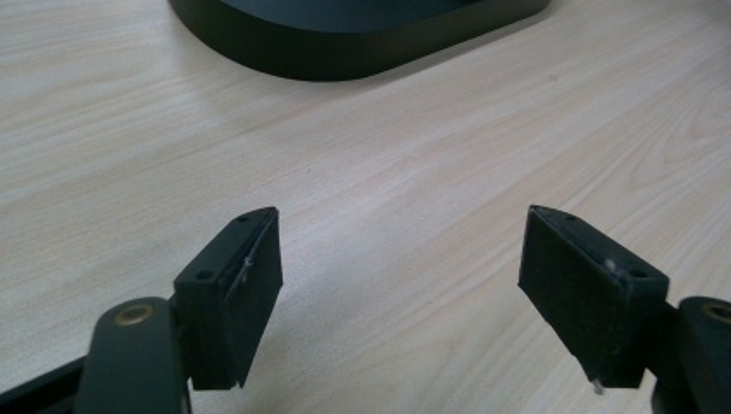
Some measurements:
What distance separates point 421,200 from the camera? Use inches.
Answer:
6.6 in
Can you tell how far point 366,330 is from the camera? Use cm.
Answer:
13.7 cm
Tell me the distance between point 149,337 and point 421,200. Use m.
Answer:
0.127 m
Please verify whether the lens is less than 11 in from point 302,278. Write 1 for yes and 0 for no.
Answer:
1
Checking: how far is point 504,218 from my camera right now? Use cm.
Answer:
17.4 cm
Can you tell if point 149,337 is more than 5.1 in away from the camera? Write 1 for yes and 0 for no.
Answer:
0
